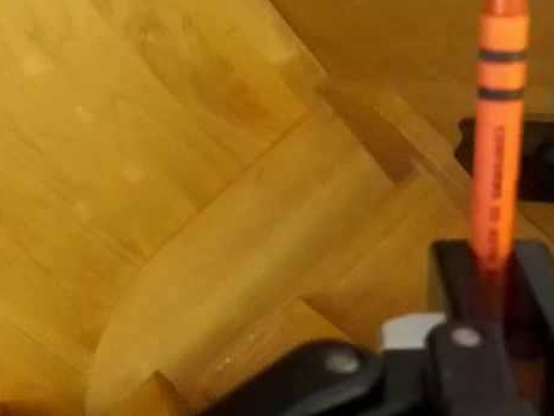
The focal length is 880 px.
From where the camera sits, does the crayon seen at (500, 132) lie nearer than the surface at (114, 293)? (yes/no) yes
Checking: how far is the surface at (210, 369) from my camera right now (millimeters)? 621 millimeters
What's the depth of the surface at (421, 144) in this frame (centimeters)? 59.9 centimeters
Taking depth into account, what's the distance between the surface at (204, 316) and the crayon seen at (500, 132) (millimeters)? 560 millimeters
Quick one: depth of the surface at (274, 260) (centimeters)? 70.2 centimeters
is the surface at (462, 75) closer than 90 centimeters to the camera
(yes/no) yes
